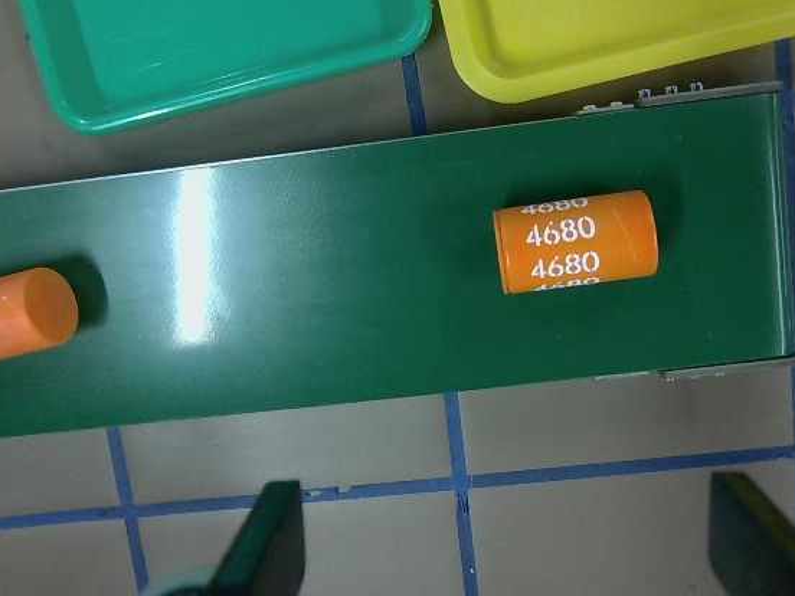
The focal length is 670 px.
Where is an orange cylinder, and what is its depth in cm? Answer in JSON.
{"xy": [579, 242], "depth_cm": 34.9}
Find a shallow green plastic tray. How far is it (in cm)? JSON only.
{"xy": [166, 9], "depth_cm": 43.6}
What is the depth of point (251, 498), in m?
0.487
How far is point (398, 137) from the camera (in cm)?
44.4
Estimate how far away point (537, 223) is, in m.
0.350
